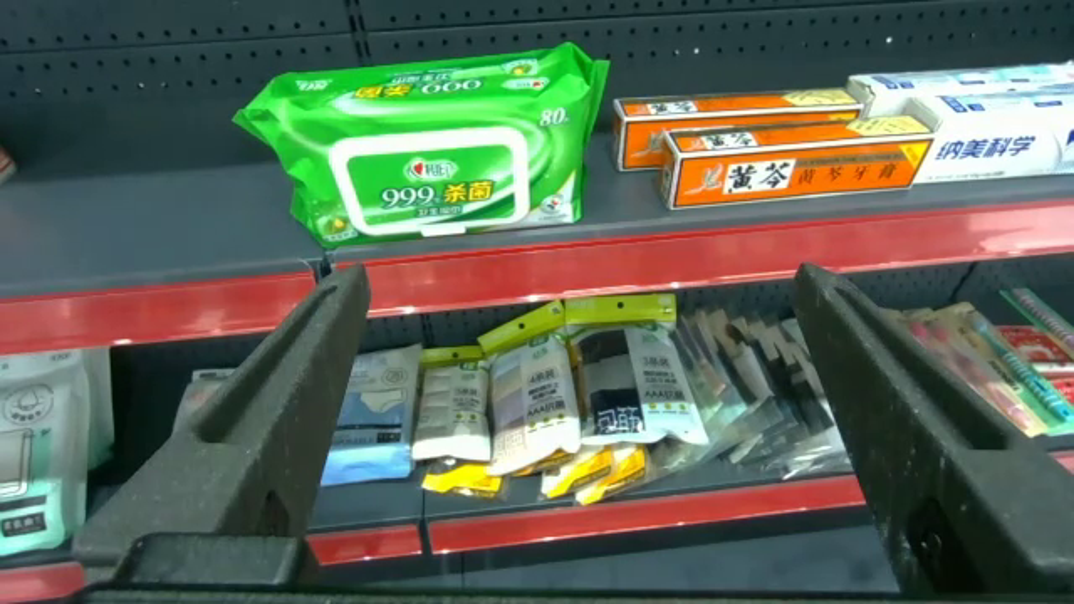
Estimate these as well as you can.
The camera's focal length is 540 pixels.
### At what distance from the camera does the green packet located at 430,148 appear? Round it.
Maybe 32 cm.

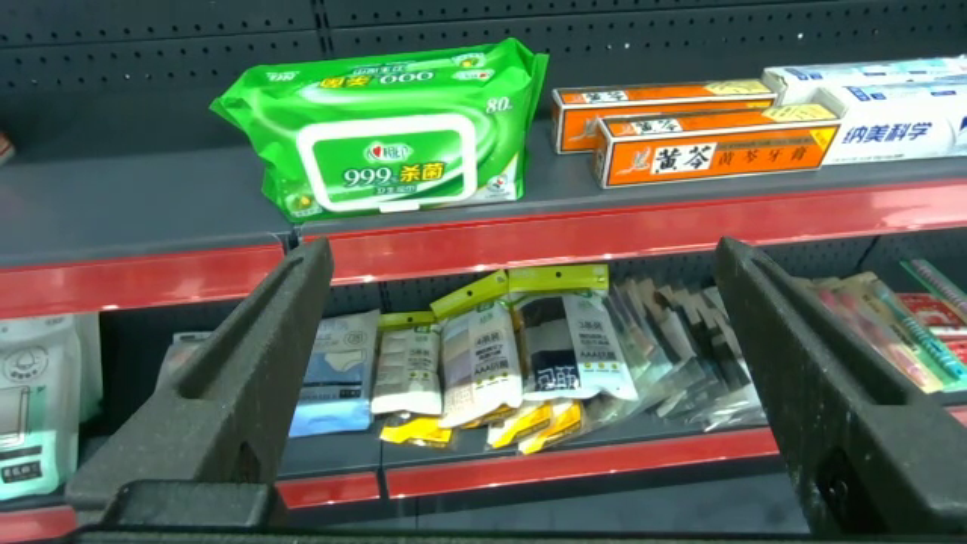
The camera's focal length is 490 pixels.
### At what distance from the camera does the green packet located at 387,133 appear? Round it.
Maybe 32 cm.

